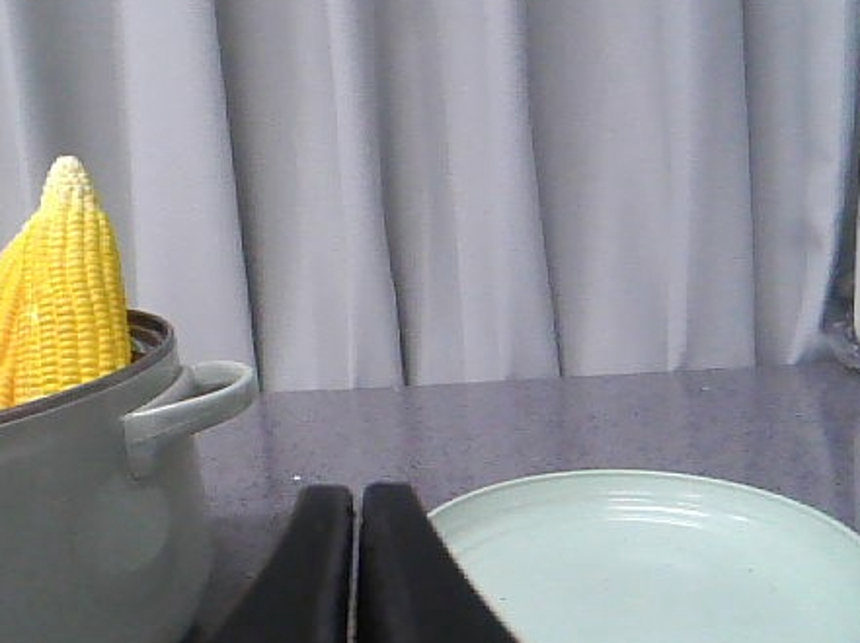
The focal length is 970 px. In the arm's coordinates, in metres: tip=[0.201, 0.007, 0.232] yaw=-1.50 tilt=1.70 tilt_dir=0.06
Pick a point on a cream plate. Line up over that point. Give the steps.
Cream plate: at (691, 599)
Going straight down, the gripper lands: below the image
Error right in the image ≈ 0.129 m
Error up in the image ≈ 0.260 m
Image right, in the arm's axes = (cos(yaw), sin(yaw)) = (cos(-1.50), sin(-1.50)) = (0.071, -0.997)
Image up, in the arm's axes = (-sin(yaw), cos(yaw)) = (0.997, 0.071)
Move = error right · image right + error up · image up = 0.129 · (0.071, -0.997) + 0.260 · (0.997, 0.071) = (0.268, -0.110) m
Target = tip + move = (0.201, 0.007) + (0.268, -0.110) = (0.469, -0.103) m
Distance to move = √(0.268² + (-0.110)²) = 0.290 m
Lined up before the move (within 0.02 m)? 0.290 ≥ 0.02, so no
